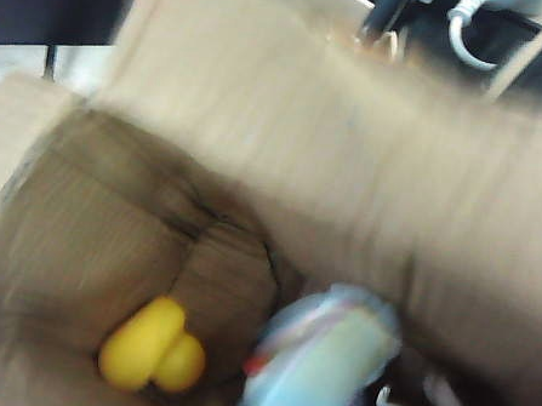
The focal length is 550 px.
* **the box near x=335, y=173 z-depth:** 15.9 cm
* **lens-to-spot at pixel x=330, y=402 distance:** 20.3 cm
